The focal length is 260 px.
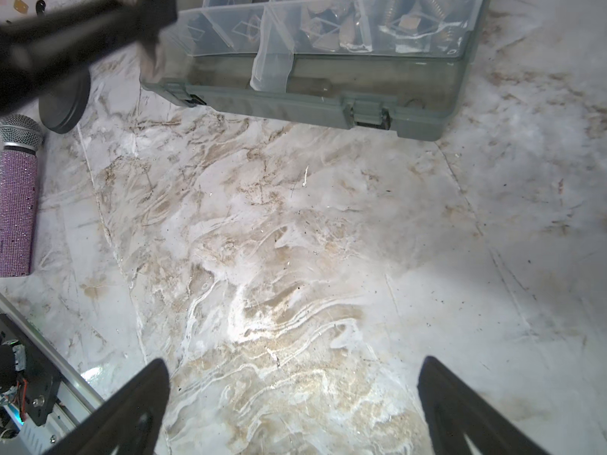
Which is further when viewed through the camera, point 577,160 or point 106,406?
point 577,160

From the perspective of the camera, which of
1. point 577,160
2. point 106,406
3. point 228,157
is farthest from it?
point 228,157

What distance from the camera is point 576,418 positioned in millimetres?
158

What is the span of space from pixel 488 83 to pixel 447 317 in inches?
6.35

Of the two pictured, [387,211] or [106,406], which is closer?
[106,406]

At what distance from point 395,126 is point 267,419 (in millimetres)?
251

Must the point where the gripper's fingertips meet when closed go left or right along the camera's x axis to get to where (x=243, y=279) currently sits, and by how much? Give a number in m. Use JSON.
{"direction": "left", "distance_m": 0.056}

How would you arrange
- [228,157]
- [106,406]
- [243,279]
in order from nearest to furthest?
[106,406] < [243,279] < [228,157]

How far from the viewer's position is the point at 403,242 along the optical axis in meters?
0.20

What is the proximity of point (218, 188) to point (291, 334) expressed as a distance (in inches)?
6.20

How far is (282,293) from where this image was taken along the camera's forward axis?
9.16 inches

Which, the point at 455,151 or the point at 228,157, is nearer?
the point at 455,151

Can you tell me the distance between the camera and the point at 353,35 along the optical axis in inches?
8.02

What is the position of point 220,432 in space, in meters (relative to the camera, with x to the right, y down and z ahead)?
(-0.080, 0.182, 0.242)

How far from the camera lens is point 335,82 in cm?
23.2

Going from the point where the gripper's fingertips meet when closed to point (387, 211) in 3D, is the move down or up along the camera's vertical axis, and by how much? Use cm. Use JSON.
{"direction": "up", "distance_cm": 6.2}

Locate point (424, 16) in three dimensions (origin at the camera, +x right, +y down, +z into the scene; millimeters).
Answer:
(79, -129, 169)

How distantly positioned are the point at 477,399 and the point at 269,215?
19.7 centimetres

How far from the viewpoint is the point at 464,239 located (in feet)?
0.61

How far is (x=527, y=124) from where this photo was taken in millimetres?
180

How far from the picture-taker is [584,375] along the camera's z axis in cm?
15.8

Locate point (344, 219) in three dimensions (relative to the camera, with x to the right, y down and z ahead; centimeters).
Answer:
(3.4, -0.6, 21.9)

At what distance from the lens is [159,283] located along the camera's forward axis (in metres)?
0.29

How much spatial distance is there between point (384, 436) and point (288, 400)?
0.259 feet

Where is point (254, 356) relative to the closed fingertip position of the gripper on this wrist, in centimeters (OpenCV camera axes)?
(-4.3, 6.2, 14.1)

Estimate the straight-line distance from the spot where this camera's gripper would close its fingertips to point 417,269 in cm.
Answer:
13.5

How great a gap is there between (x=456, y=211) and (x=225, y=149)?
0.22 metres
